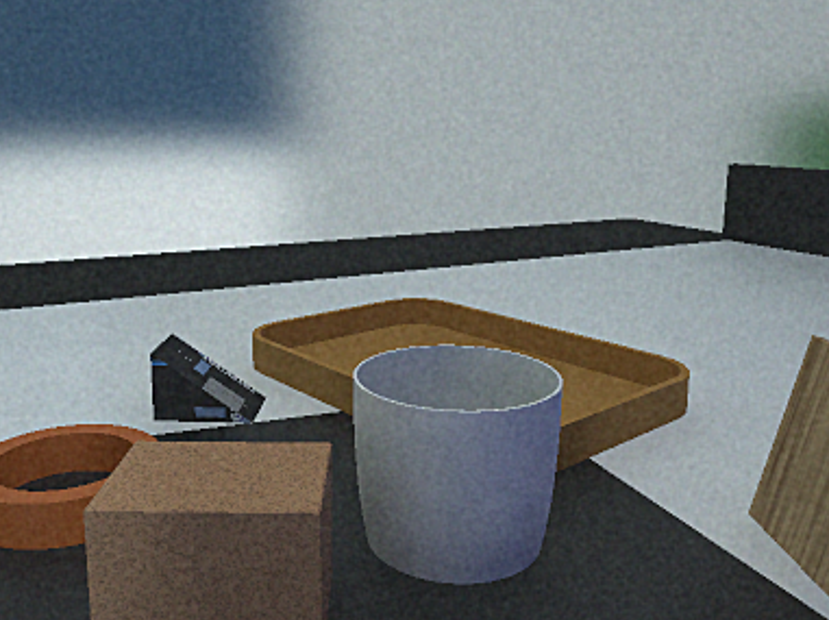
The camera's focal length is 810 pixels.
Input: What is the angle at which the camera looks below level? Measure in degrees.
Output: 14
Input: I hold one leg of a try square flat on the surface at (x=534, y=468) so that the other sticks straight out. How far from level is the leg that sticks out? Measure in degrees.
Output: 3
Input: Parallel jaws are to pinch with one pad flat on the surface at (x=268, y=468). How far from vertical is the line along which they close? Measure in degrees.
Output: 0
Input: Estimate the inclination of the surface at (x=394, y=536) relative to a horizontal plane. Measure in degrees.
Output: 82
